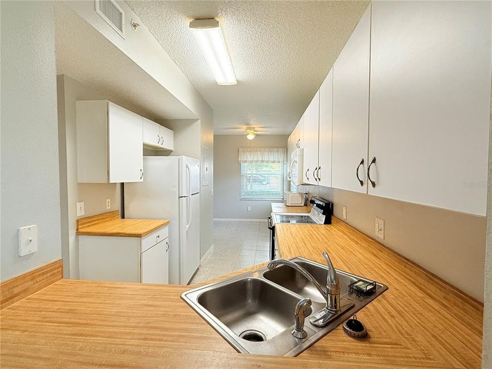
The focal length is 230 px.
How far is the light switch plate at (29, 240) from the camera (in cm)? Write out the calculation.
Opposite edges: (27, 225), (28, 255)
Real size ≈ 10.6 cm
Size in the image = √((28 − 27)² + (255 − 225)²) = 30 px
Distance = focal length × real size ÷ size in the image = 230 × 10.6 ÷ 30 = 81.3 cm
